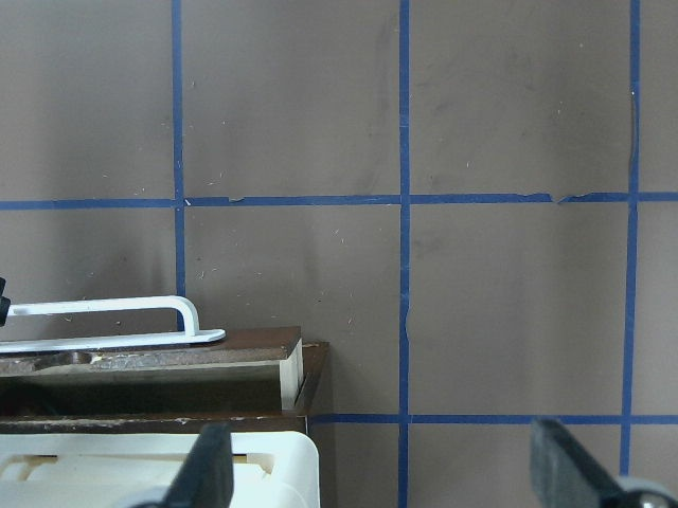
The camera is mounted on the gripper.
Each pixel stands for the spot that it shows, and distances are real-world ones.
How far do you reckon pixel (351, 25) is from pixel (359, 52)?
2.9 cm
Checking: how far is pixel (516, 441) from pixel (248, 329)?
31.5 cm
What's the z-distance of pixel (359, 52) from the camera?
51.8 cm
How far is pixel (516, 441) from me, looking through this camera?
53.6 cm
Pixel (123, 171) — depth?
53.5 cm
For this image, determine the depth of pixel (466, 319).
53.0 cm
